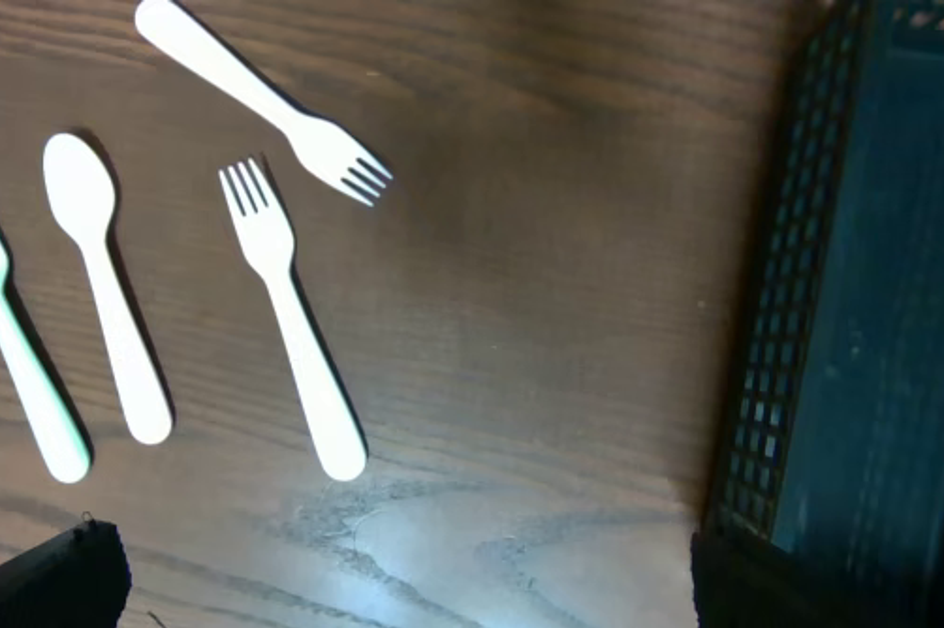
Query: Which way and how far, horizontally and vertically, to line the fingers up with the white spoon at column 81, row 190, in millimeters? Answer in a sentence.
Result: For a straight-on approach to the white spoon, shift the end effector 163 millimeters to the left and 4 millimeters up.
Query: Compared with the jaws, is the black basket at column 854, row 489 on the left or the right? Tell me briefly.
Result: Measured against the claw, the black basket lies right.
Query: Looking at this photo, what's the depth of the black basket, in millimeters? Tell me briefly.
Result: The black basket is at a depth of 277 millimeters.
Query: 200 millimeters forward along the gripper axis — would that still leave it short of the white spoon? (Y/N)
Result: Y
